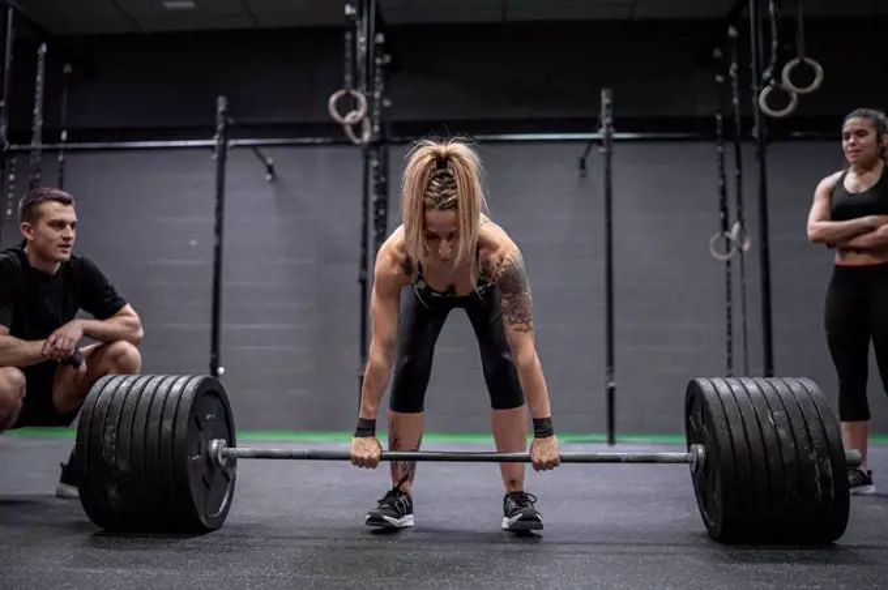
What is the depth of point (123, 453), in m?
1.842
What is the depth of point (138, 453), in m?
1.840
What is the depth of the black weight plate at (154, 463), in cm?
182.7
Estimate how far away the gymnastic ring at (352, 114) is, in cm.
374.2
